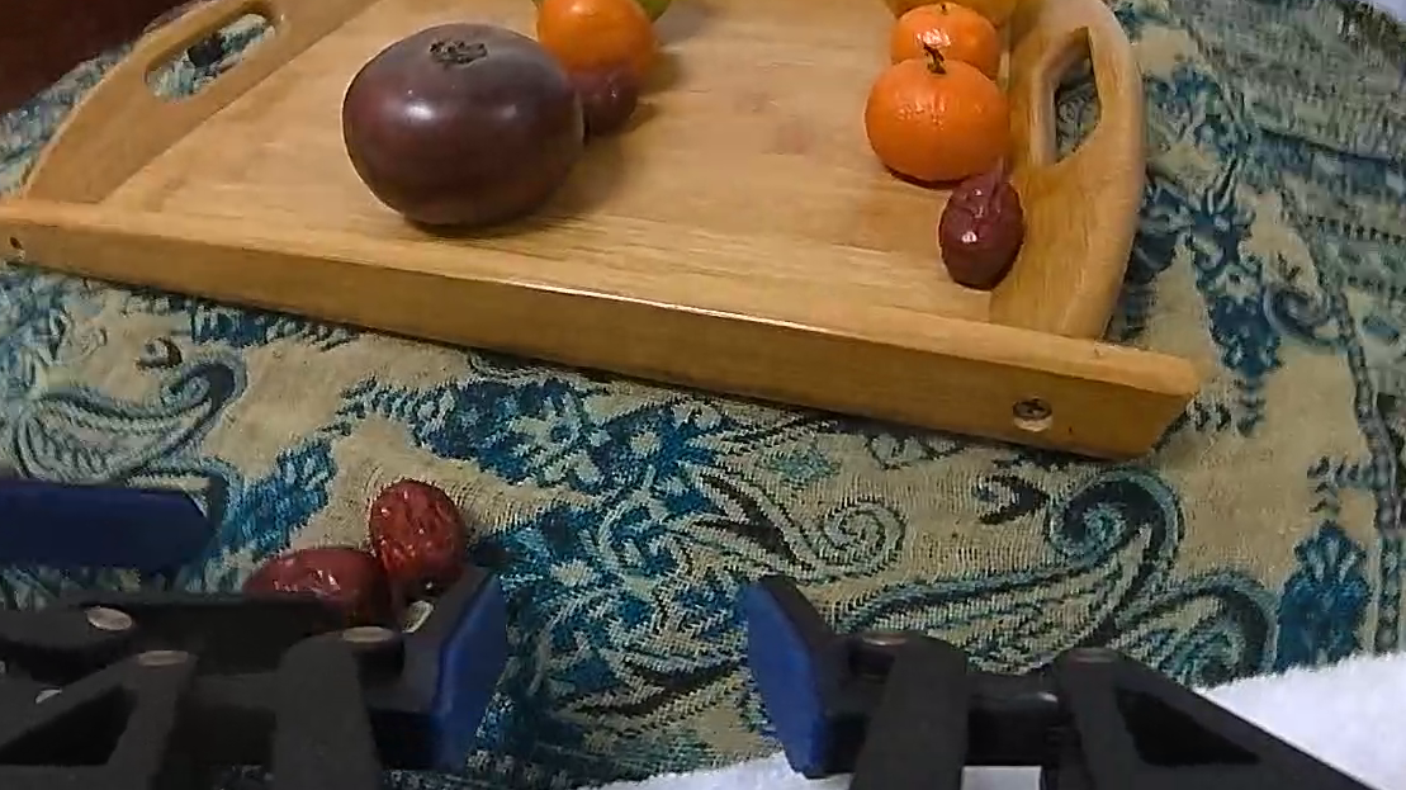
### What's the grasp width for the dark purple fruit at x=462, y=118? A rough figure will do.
Somewhere near 63 millimetres.

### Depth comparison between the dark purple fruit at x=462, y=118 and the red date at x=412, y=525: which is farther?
It would be the dark purple fruit.

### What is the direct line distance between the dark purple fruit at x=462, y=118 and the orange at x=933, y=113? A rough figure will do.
Best guess: 125 millimetres.

